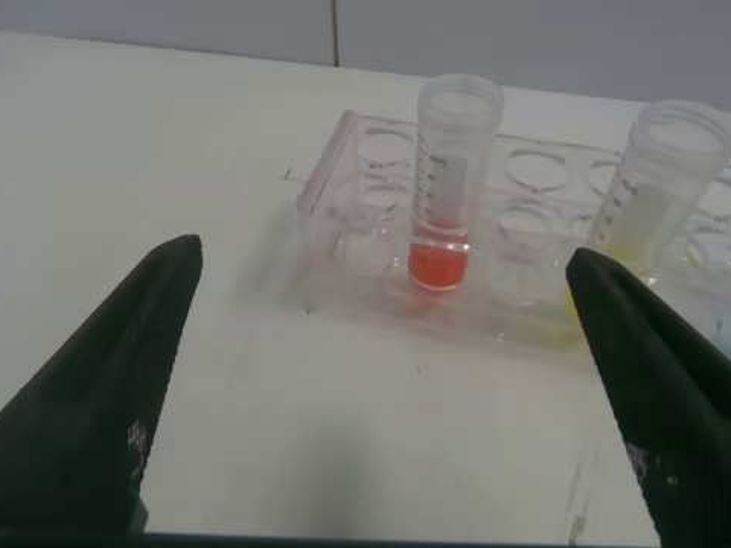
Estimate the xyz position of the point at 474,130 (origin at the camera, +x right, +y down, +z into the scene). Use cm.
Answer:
(3.9, -5.1, 17.9)

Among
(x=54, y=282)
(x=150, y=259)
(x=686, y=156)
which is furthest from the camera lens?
(x=54, y=282)

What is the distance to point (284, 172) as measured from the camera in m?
0.34

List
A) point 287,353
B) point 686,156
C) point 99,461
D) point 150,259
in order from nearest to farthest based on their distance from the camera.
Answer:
point 99,461
point 150,259
point 686,156
point 287,353

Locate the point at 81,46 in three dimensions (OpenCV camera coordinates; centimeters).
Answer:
(-27.7, -22.2, 46.8)

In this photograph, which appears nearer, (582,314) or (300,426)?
(582,314)

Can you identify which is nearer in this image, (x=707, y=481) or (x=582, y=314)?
(x=707, y=481)

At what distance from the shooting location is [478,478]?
20.9 centimetres

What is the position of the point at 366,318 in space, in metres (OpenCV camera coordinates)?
(0.000, 0.024, 0.262)

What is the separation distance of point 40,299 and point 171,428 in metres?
0.12

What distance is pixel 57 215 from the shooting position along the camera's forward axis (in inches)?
12.41

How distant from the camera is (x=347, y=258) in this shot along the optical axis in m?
0.27

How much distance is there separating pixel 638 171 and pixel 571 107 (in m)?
0.25

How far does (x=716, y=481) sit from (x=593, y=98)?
385 mm

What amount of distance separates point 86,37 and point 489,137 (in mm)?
469

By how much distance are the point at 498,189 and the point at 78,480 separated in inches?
7.77

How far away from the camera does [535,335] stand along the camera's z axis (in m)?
0.25

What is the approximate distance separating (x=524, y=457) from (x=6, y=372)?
25.5 cm

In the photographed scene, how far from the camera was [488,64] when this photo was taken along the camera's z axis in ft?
1.31

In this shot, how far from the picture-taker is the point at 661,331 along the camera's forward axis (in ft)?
0.30

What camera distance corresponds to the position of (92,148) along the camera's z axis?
0.36m

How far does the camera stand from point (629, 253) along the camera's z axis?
0.20m

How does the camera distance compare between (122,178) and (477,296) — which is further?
(122,178)
